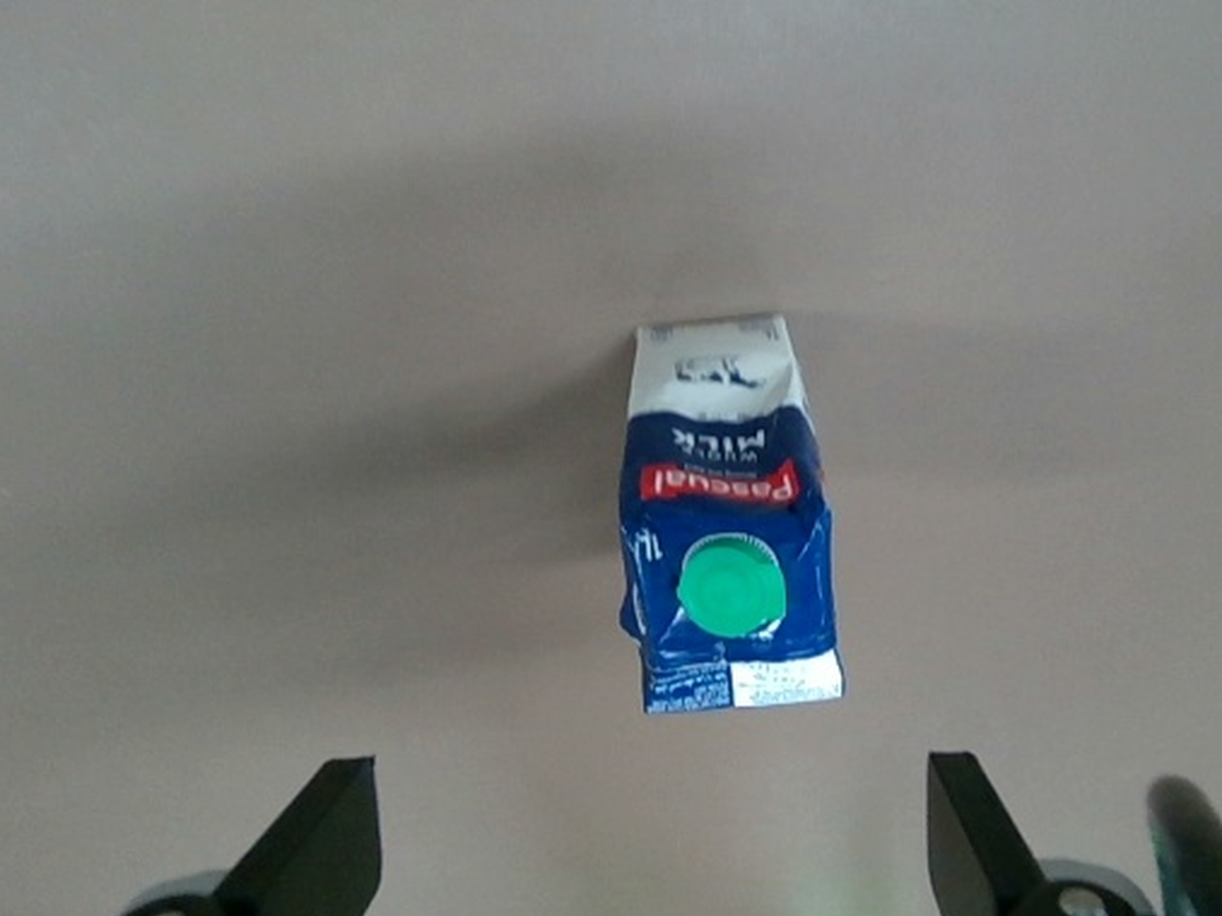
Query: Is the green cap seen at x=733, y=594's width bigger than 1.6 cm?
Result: yep
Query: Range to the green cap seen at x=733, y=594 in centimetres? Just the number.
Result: 29
